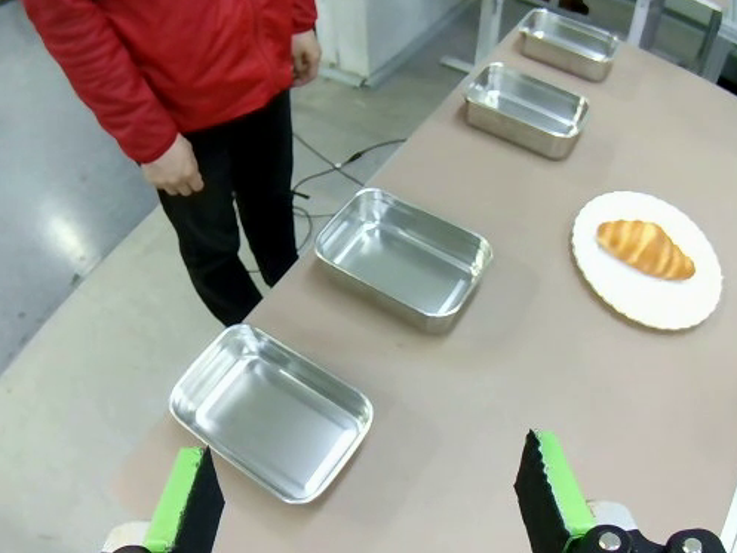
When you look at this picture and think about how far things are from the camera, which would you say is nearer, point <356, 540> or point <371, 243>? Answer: Point <356, 540>.
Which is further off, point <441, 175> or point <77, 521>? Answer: Point <77, 521>.
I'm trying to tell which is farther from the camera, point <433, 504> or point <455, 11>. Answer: Point <455, 11>.
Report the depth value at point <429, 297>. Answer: 62.2 centimeters.
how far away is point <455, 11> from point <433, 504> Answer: 283.1 centimeters.
